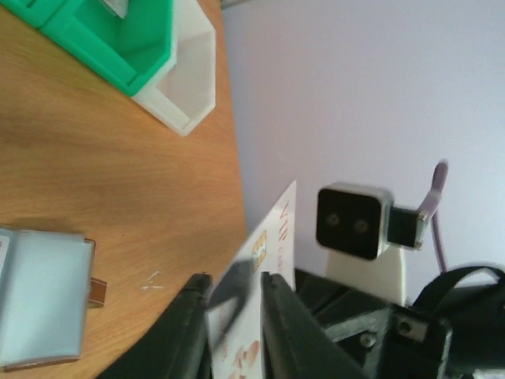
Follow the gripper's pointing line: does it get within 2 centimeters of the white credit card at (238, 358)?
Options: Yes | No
No
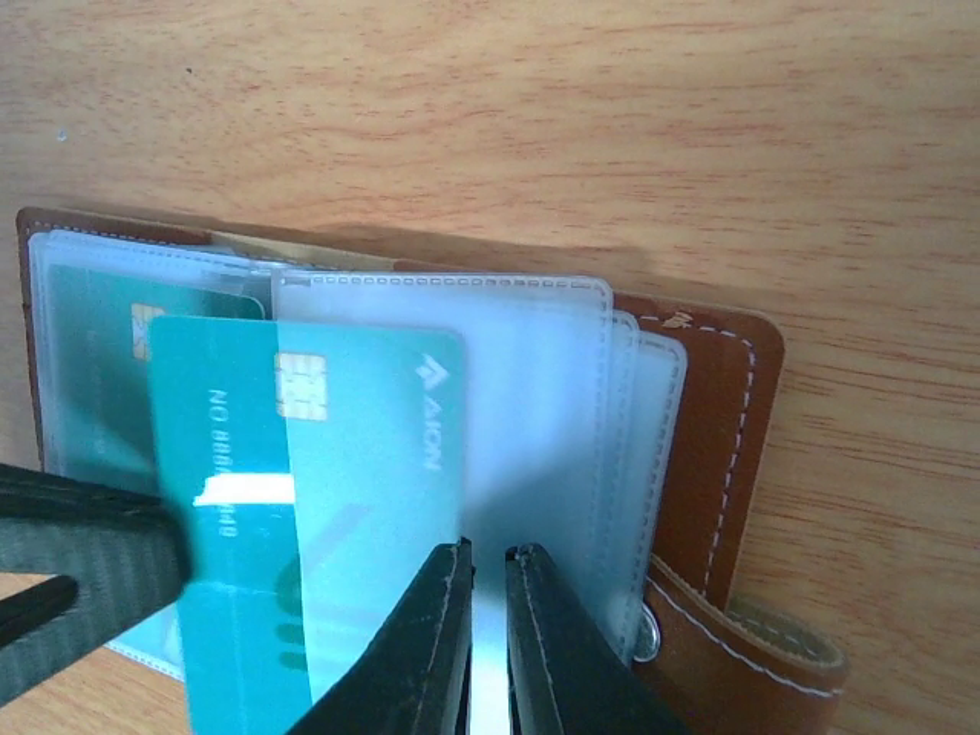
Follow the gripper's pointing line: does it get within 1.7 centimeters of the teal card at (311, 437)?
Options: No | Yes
No
